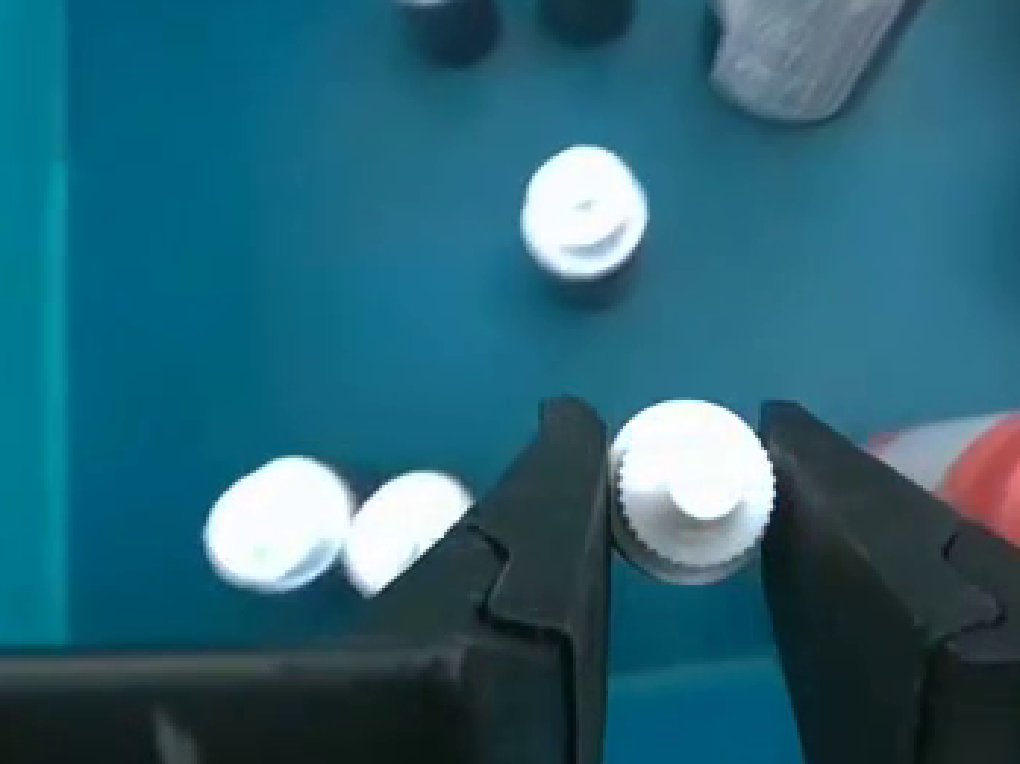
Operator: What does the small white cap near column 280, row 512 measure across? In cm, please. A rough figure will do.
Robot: Something like 2 centimeters.
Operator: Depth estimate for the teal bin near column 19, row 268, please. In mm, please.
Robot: Maybe 165 millimeters.
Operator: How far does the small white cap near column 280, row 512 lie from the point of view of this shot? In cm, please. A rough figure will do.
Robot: Approximately 12 centimeters.
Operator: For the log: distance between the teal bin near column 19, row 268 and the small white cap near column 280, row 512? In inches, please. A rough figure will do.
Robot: It comes to 3 inches.
